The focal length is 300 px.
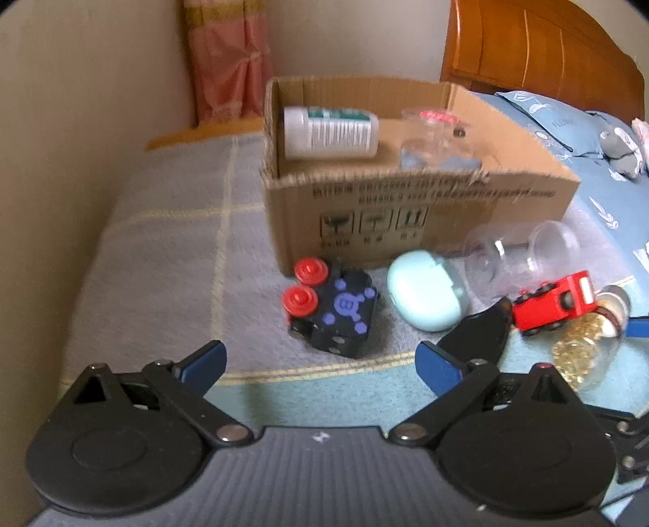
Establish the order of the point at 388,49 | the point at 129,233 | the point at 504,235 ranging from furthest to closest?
1. the point at 388,49
2. the point at 129,233
3. the point at 504,235

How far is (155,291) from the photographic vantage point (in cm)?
19.6

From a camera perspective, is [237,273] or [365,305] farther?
[237,273]

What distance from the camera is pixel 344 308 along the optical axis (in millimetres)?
162

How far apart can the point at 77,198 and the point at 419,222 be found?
35.7 cm

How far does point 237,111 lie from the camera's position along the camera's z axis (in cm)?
73.5

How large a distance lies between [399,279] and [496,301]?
8.1 cm

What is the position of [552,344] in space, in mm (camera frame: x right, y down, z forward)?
(171, 53, 170)

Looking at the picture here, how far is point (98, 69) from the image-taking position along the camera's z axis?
25.9 cm

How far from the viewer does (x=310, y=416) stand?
0.15m

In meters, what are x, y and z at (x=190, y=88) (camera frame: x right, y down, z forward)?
(-0.384, -0.538, 0.709)

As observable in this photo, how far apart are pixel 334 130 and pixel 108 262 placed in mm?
222

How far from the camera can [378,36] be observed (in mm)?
887

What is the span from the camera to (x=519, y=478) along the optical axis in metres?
0.04

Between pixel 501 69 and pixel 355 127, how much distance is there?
44.48 inches

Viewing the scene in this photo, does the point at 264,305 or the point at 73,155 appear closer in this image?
the point at 264,305

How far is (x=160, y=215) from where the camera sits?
246 mm

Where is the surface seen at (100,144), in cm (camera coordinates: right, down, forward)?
(-29.9, -17.3, 30.3)

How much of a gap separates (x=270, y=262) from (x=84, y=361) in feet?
0.52

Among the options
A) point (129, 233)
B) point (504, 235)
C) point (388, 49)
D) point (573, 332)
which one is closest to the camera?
point (573, 332)

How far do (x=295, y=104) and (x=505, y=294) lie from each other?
31.1 centimetres

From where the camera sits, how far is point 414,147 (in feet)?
0.94

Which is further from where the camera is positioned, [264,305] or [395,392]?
[264,305]
